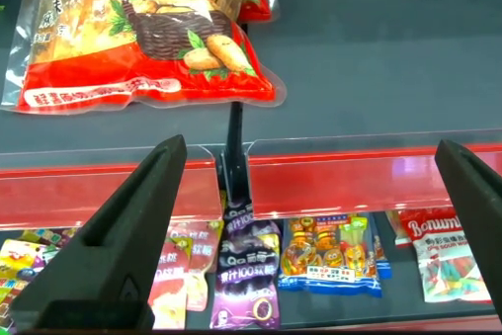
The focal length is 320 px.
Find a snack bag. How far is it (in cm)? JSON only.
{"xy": [136, 40], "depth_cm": 21.9}
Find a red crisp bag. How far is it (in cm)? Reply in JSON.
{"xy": [260, 7], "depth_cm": 31.1}
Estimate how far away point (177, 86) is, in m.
0.22
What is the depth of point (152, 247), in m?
0.09
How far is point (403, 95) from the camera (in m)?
0.23
